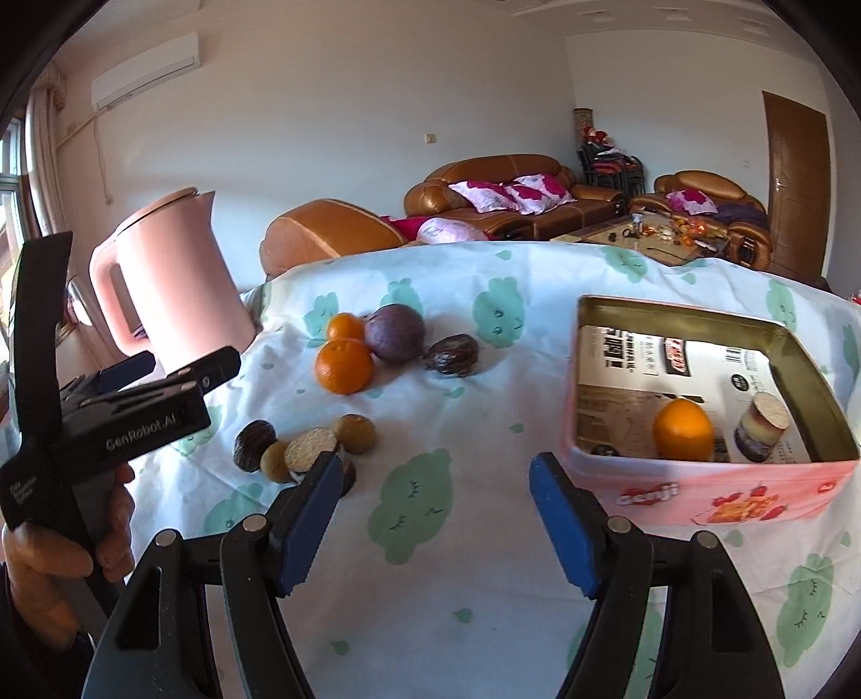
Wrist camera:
* **width (the dark passion fruit at (451, 355)) (cm):** 4.1
* **the dark passion fruit at (451, 355) z distance from camera (cm):** 23.4
* **the pink tin box camera range (cm):** 10.3
* **the large purple fruit at (394, 334) depth value (cm):** 24.5
